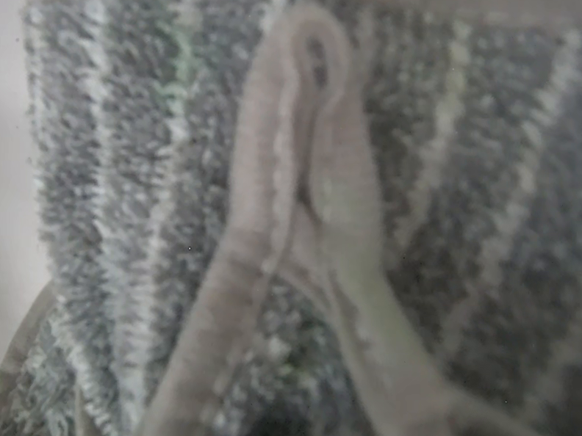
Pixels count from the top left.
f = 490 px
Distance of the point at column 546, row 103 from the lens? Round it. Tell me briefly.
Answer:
The estimated depth of the point at column 546, row 103 from the camera is 7 centimeters.
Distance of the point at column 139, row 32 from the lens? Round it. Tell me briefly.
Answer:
The estimated depth of the point at column 139, row 32 from the camera is 7 centimeters.
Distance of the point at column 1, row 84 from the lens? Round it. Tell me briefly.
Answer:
The estimated depth of the point at column 1, row 84 from the camera is 15 centimeters.
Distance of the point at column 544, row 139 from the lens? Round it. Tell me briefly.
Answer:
The estimated depth of the point at column 544, row 139 from the camera is 7 centimeters.
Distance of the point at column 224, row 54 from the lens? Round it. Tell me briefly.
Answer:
The estimated depth of the point at column 224, row 54 from the camera is 7 centimeters.
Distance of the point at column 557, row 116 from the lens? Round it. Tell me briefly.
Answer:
The estimated depth of the point at column 557, row 116 from the camera is 7 centimeters.
